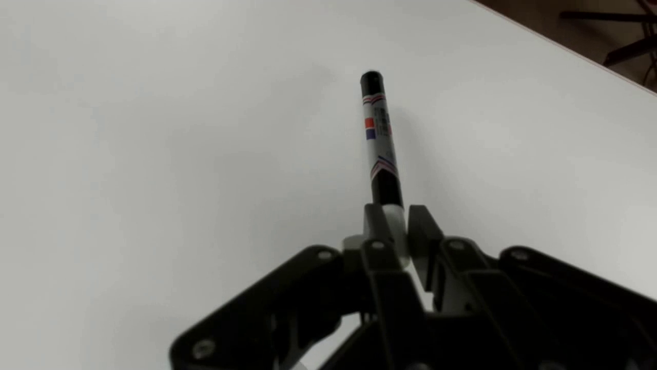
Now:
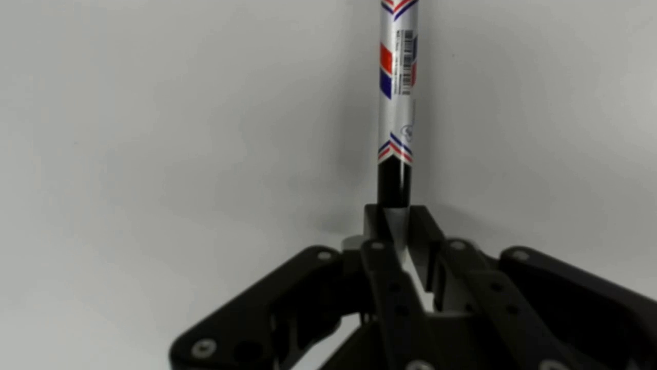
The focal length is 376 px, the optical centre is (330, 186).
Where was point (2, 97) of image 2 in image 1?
[48, 70]
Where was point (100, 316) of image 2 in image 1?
[47, 230]
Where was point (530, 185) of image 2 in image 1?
[347, 202]
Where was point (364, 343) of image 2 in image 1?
on the gripper
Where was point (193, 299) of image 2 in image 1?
[117, 231]
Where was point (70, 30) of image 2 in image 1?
[105, 45]
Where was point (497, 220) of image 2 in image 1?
[325, 220]
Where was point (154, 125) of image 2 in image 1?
[134, 109]
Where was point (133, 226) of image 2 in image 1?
[96, 170]
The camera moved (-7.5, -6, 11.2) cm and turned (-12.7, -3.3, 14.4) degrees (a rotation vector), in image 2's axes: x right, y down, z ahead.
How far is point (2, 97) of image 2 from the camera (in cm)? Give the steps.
In image 1: (48, 70)
Lens distortion: small
Without the rotation = (48, 70) rotated by (12.7, 3.3, -14.4) degrees = (31, 56)
Shift in y = 56 − 97 = -41 px
Pixels from centre = 56 − 186 = -130 px
Depth = (focal length × move down − pixels from centre × move ahead) / shift = (376 × (-6) − (-130) × 11.2) / (-41) = (-2256 − (-1456)) / (-41) = -800 / (-41) = 19.5 cm
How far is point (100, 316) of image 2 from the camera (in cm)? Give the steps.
In image 1: (47, 230)
Lens distortion: small
Without the rotation = (47, 230) rotated by (12.7, 3.3, -14.4) degrees = (93, 210)
Shift in y = 210 − 316 = -106 px
Pixels from centre = 210 − 186 = 24 px
Depth = (focal length × move down − pixels from centre × move ahead) / shift = (376 × (-6) − 24 × 11.2) / (-106) = (-2256 − 268.8) / (-106) = -2524.8 / (-106) = 23.8 cm
